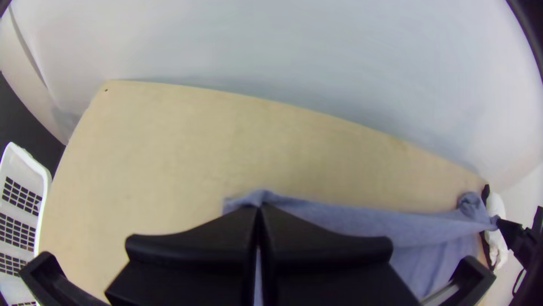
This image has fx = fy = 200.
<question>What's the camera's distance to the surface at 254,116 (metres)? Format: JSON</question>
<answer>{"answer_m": 0.282}</answer>
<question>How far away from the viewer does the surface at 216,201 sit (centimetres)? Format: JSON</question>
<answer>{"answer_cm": 22.3}</answer>
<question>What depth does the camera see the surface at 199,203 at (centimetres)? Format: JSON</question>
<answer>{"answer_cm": 21.9}</answer>
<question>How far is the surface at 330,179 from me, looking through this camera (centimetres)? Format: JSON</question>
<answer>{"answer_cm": 25.0}</answer>
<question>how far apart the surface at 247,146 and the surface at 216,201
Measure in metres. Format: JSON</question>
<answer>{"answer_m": 0.083}</answer>
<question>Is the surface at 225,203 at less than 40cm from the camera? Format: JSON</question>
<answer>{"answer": true}</answer>
